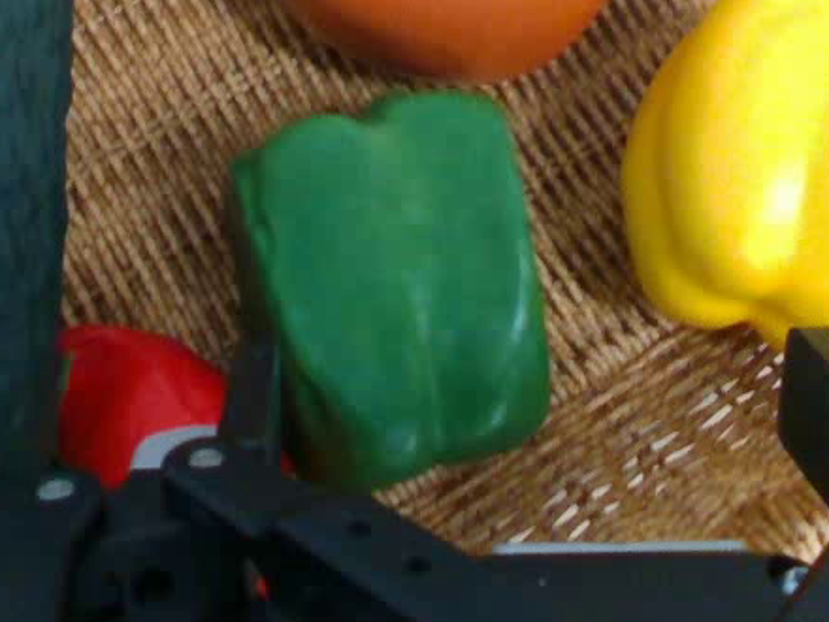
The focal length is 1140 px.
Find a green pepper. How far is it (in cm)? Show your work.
Position in the image: (392, 281)
Opposite edges: (357, 115), (427, 472)
Apparent size = sqrt((427 - 357)**2 + (472 - 115)**2) = 364 px
Actual size ~ 7.6 cm
Depth = focal length * actual size / apparent size = 1140 * 7.6 / 364 = 23.8 cm
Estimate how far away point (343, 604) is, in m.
0.108
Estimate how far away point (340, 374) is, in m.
0.229
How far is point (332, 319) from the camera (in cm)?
23.0
